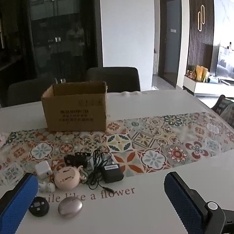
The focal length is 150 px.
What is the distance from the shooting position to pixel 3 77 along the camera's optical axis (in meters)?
1.914

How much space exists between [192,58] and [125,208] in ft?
9.910

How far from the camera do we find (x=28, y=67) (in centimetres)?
150.6

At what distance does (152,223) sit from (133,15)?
174.1 centimetres

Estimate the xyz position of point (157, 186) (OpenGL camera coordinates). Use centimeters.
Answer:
(11.5, -18.6, -37.3)

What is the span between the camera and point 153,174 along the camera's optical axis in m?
0.409

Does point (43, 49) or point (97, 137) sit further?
point (43, 49)

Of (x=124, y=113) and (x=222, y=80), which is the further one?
(x=222, y=80)

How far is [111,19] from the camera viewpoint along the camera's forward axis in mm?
1362

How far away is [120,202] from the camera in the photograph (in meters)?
0.333

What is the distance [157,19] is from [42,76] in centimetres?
329.5

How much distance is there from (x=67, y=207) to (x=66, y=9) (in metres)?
1.761

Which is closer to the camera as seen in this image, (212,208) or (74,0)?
(212,208)

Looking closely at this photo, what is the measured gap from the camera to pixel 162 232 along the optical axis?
0.261 m

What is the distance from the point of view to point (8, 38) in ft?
7.739

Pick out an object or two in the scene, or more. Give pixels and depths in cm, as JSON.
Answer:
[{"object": "black power adapter", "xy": [112, 174], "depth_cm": 37.4}, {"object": "silver oval mouse", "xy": [70, 207], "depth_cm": 28.8}, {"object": "round pink case", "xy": [67, 179], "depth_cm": 34.6}, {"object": "white charger cube", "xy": [43, 170], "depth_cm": 37.2}]

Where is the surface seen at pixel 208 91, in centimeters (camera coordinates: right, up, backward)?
(176.6, 52.7, -254.3)

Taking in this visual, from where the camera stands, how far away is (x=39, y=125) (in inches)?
24.07
